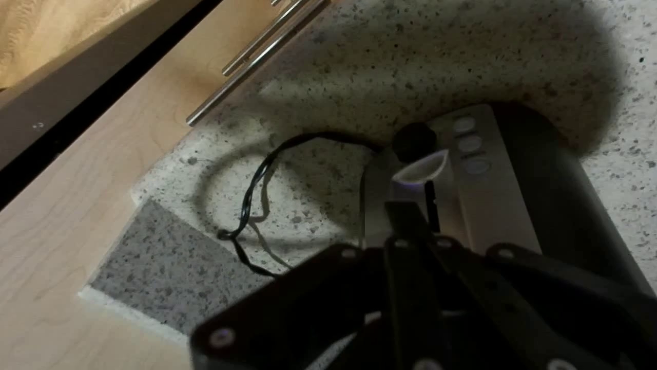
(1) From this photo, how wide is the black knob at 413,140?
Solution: 2.9 cm
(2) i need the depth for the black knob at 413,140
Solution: I'd estimate 24.4 cm.
